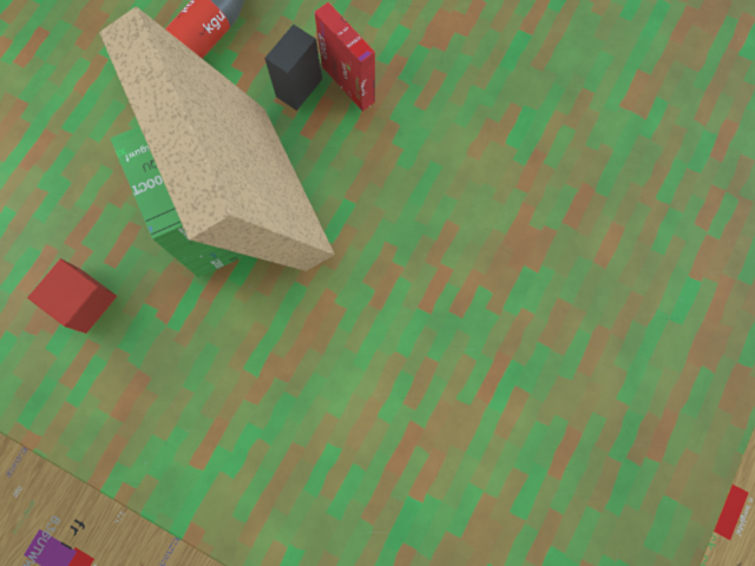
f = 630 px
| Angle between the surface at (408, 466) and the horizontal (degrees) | 0 |
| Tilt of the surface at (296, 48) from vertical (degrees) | 89 |
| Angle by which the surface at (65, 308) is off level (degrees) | 0 |
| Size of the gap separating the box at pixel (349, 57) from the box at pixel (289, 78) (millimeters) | 9 |
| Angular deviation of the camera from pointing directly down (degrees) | 13 |
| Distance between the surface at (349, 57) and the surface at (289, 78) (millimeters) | 59 |
